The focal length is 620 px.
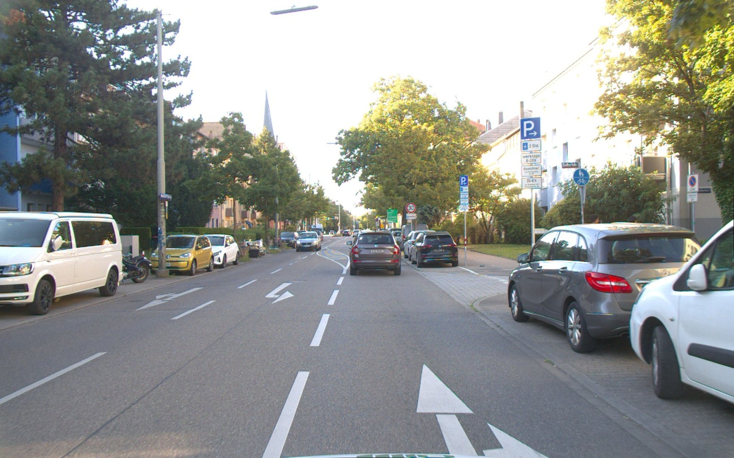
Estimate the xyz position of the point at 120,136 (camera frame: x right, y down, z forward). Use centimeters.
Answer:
(-938, -316, 2293)

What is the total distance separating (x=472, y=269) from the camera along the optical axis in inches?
932

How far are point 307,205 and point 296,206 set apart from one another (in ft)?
4.47

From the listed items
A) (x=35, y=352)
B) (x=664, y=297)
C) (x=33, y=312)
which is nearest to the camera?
(x=664, y=297)

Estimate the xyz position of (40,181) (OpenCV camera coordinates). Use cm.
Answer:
(-1169, -147, 2170)

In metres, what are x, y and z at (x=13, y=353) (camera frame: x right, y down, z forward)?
(-4.92, 1.68, 8.46)

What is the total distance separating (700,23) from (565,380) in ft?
12.0

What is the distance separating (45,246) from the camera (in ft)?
40.1

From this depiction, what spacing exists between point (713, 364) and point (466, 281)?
13.2m

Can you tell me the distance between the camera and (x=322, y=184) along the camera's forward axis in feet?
260

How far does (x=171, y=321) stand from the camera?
35.6 feet

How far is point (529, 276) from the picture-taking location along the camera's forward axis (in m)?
9.88

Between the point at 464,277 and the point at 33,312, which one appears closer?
the point at 33,312

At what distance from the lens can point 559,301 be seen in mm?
8529

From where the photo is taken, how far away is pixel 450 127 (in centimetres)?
4524

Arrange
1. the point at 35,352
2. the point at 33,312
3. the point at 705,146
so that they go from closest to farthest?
the point at 35,352 → the point at 33,312 → the point at 705,146

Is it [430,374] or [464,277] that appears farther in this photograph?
[464,277]

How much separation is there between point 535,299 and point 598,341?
1.65 meters

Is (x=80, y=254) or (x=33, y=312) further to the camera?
(x=80, y=254)

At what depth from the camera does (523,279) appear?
33.1 feet

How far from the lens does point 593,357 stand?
7451 millimetres

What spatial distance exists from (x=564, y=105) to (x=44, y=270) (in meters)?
39.6

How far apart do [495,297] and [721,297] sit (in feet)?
30.6
